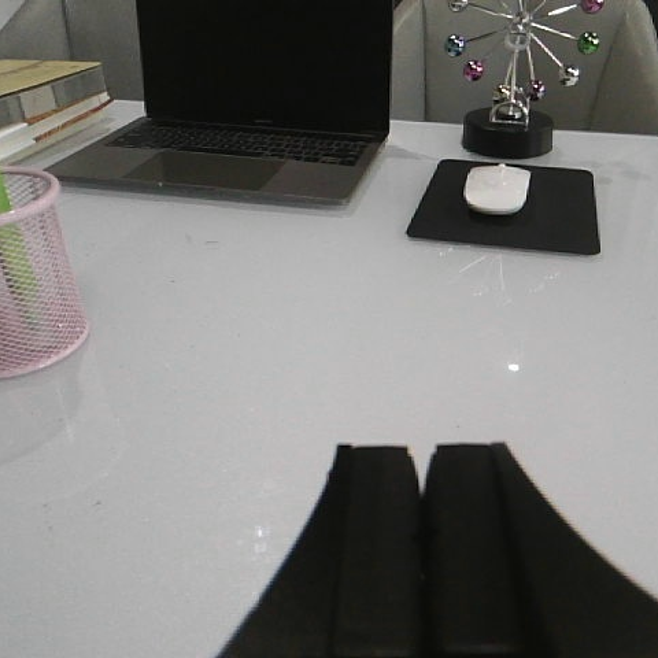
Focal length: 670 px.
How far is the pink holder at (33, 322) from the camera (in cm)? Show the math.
Real size ≈ 12.1 cm
Edge pixels: (32, 170), (32, 370)
Size in the image = 370 − 170 = 200 px
Distance from the camera = focal length × real size ÷ size in the image = 670 × 12.1 ÷ 200 = 40.5 cm
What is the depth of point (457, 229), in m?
0.588
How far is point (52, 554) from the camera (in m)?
0.294
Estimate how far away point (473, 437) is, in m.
0.365
